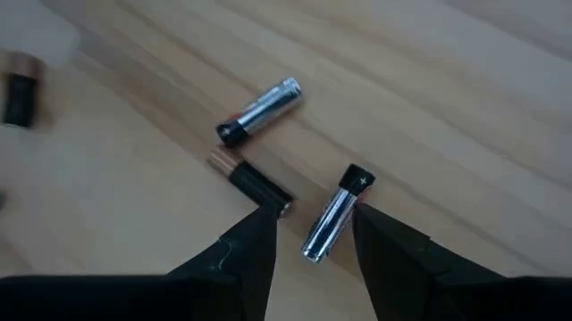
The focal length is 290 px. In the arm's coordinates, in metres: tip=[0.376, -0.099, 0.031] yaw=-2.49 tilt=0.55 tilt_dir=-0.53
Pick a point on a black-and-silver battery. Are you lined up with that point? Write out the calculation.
Black-and-silver battery: pixel (358, 178)
Going straight down, the gripper lands at: (325, 209)
Error right in the picture ≈ 0.016 m
Error up in the picture ≈ 0.014 m
Picture right, in the arm's axes = (cos(yaw), sin(yaw)) = (cos(-2.49), sin(-2.49)) = (-0.795, -0.606)
Picture up, in the arm's axes = (-sin(yaw), cos(yaw)) = (0.606, -0.795)
Move = error right * picture right + error up * picture up = 0.016 * (-0.795, -0.606) + 0.014 * (0.606, -0.795) = (-0.004, -0.021) m
Target = tip + move = (0.376, -0.099) + (-0.004, -0.021) = (0.372, -0.120) m
Distance to move = sqrt((-0.004)^2 + (-0.021)^2) = 0.021 m
Lined up (within 0.02 m)? 0.021 >= 0.02, so no
